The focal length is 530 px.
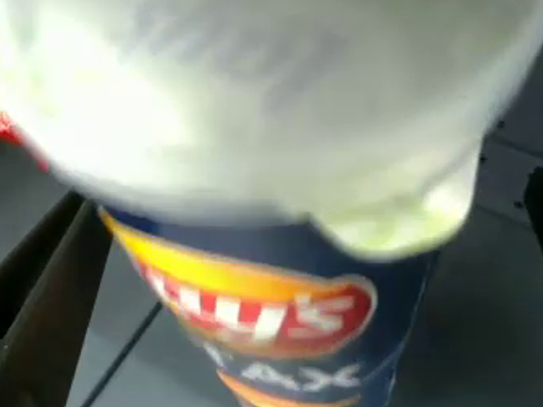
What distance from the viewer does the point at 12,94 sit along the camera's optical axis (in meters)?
0.054

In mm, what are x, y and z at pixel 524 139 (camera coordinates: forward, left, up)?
(225, -107, 27)

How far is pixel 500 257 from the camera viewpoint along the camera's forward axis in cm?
25.7

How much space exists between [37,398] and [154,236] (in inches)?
1.64

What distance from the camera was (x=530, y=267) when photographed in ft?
0.829

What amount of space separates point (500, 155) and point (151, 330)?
180 millimetres

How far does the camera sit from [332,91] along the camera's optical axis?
0.048m

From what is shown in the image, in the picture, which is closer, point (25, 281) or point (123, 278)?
point (25, 281)

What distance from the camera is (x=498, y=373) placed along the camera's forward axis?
0.749ft

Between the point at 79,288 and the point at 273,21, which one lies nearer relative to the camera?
the point at 273,21

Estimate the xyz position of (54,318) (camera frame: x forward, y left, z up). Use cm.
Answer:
(8.9, 3.6, -1.9)

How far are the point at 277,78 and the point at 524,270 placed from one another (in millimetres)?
240

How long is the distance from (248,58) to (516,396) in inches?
8.78

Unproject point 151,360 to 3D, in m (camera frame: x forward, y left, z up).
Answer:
(0.245, 0.055, -0.072)

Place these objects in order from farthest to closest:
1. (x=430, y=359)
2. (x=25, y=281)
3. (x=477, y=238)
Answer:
(x=477, y=238), (x=430, y=359), (x=25, y=281)

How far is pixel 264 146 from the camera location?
46 mm

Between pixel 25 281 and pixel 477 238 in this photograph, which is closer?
pixel 25 281

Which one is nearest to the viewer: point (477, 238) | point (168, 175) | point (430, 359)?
point (168, 175)

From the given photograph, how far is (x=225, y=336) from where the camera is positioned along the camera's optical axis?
0.085 metres

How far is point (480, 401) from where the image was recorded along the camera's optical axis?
0.223m

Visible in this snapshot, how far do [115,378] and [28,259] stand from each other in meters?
0.168

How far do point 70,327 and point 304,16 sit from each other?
0.233ft

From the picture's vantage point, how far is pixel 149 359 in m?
0.246
